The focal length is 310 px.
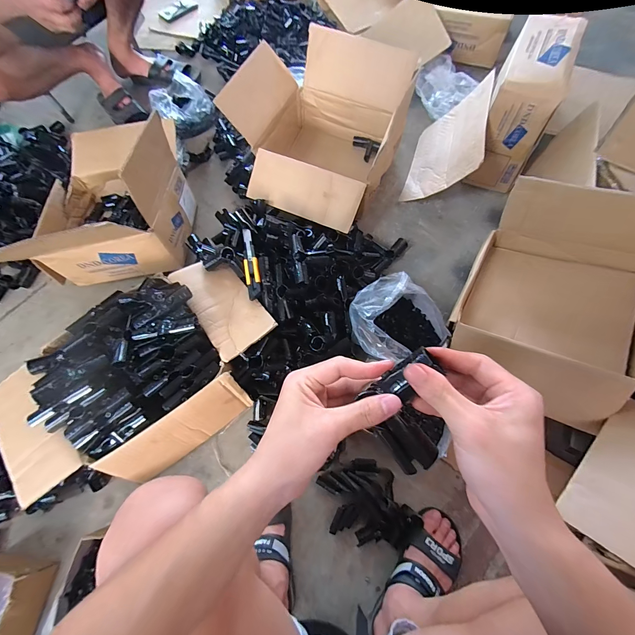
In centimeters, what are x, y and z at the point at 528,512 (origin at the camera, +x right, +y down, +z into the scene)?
(13.9, 12.8, 19.7)

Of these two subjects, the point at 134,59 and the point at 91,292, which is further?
the point at 134,59

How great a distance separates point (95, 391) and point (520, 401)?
68.2 centimetres

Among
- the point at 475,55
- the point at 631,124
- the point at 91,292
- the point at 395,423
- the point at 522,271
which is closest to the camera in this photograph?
the point at 395,423

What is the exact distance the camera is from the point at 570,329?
0.640m

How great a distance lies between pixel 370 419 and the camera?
0.246m

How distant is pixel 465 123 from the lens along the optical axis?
0.858m

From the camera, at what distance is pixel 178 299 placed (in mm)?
661

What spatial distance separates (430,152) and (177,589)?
1.120 meters

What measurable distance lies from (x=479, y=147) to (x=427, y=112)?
412mm

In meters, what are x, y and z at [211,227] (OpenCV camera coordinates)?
(-0.325, -0.275, 0.968)

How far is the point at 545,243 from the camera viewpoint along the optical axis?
0.729 m

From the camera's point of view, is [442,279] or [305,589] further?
[442,279]

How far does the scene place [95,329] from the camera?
64.5 cm

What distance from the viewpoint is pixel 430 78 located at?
1.112m

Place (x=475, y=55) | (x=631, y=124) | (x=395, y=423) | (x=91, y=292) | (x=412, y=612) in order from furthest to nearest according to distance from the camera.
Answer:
(x=475, y=55), (x=91, y=292), (x=631, y=124), (x=412, y=612), (x=395, y=423)

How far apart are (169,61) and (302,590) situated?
5.489ft

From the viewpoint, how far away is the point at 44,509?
0.680 metres

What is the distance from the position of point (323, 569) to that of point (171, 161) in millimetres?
1023

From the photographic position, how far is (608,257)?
0.679 m

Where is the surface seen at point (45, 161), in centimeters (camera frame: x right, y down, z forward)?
(-82.1, -47.0, 96.7)

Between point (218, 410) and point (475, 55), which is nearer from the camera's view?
point (218, 410)

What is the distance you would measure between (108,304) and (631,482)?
1.005 m
